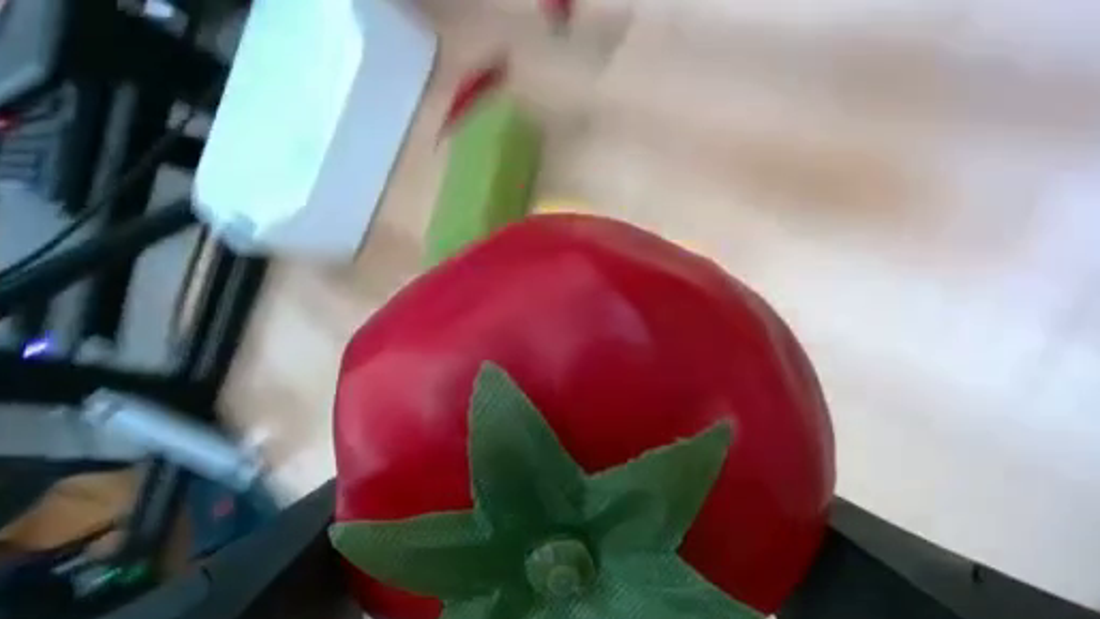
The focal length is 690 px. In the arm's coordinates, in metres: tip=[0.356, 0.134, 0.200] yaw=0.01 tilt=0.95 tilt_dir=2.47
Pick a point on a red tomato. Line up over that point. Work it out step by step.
Red tomato: pixel (645, 350)
Spot straight below the gripper: (948, 514)
Gap right in the picture ≈ 0.032 m, ignoring height (the point only appears left of the landing spot because of the viewpoint)
Gap up in the picture ≈ 0.016 m
Picture right, in the arm's axes = (cos(yaw), sin(yaw)) = (cos(0.01), sin(0.01)) = (1.000, 0.010)
Picture up, in the arm's axes = (-sin(yaw), cos(yaw)) = (-0.010, 1.000)
Move = gap right × picture right + gap up × picture up = 0.032 × (1.000, 0.010) + 0.016 × (-0.010, 1.000) = (0.032, 0.016) m
New position = tip + move = (0.356, 0.134) + (0.032, 0.016) = (0.388, 0.150) m
Distance to move = √(0.032² + 0.016²) = 0.036 m
Lined up before moving (within 0.02 m)? 0.036 ≥ 0.02, so no
